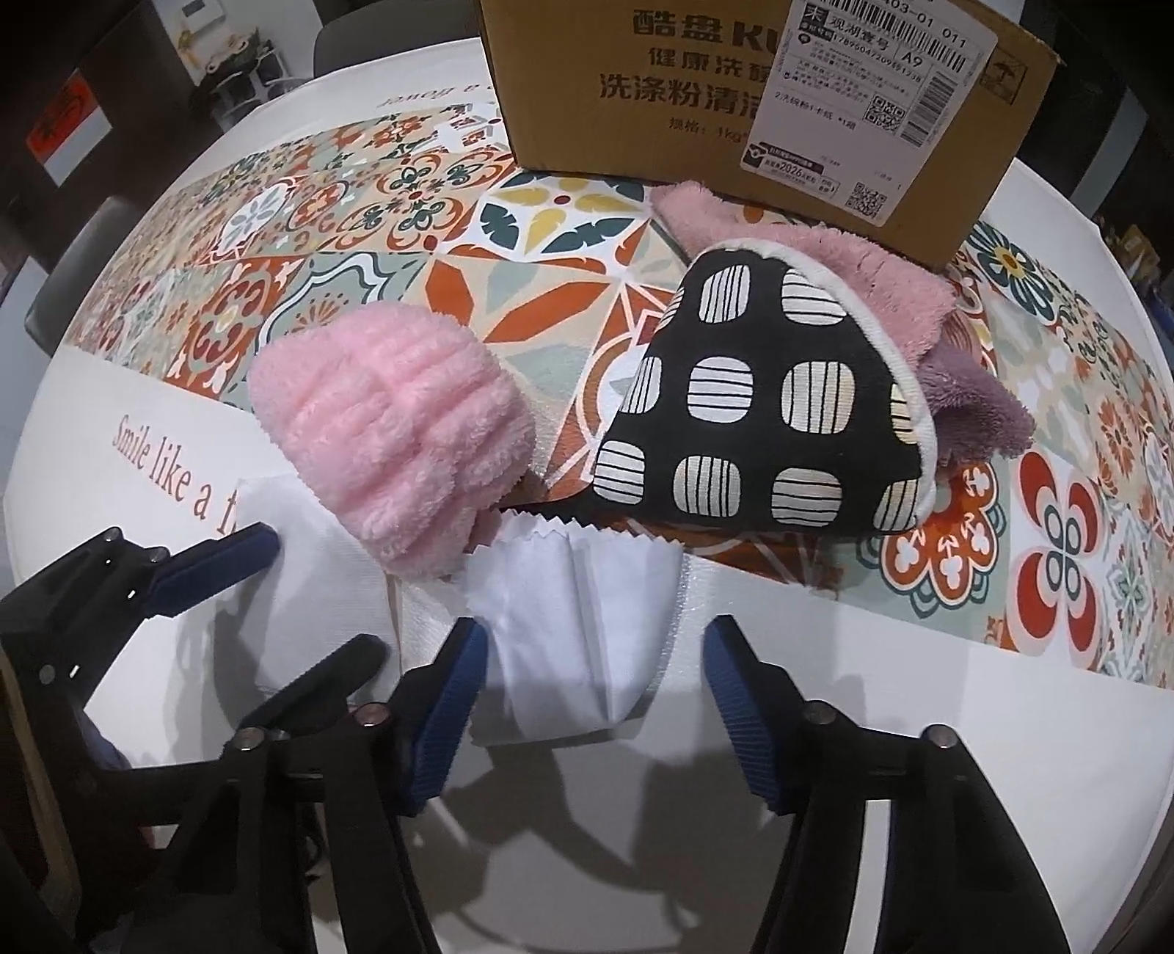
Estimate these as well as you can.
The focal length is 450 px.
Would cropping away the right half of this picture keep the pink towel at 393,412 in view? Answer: yes
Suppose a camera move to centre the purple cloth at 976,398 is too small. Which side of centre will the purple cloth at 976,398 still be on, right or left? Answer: right
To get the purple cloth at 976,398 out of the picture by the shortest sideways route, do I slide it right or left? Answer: right
